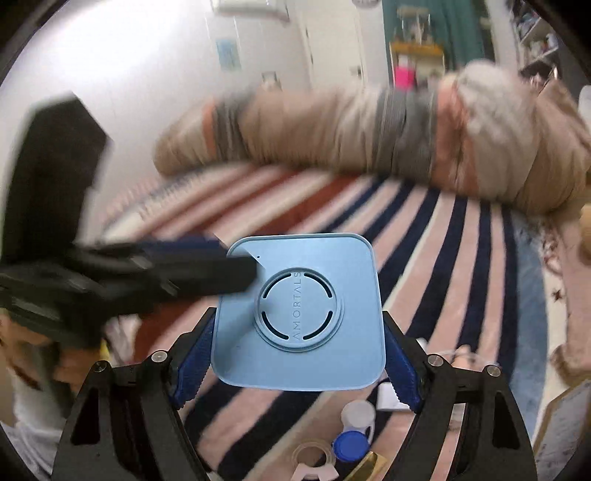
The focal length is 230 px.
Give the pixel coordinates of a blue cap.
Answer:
(348,445)

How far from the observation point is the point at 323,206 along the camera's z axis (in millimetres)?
467

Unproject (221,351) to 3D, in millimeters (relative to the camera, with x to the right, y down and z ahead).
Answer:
(-37, 49, 101)

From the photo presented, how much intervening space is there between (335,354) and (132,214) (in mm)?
800

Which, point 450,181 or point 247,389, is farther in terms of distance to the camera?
point 450,181

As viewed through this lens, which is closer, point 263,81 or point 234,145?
point 234,145

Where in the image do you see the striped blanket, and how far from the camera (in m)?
(436,266), 0.294 m

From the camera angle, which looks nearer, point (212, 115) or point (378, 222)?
point (378, 222)

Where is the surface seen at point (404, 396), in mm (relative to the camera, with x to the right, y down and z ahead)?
(43, 56, 69)

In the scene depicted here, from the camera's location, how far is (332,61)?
7.586 ft

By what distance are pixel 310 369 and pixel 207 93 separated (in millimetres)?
2596

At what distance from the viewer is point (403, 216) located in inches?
15.94

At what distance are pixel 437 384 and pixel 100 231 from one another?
0.934m

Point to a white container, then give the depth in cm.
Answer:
(356, 416), 16.1 cm

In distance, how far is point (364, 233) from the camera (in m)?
0.379

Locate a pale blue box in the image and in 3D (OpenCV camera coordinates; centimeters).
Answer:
(299, 314), at (0.2, 3.1, 11.0)

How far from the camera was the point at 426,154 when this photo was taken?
42.9cm

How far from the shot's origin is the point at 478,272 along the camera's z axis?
26.7 cm

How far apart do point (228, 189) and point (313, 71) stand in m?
3.228

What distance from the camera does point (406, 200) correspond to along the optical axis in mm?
449

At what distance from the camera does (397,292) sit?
0.895ft
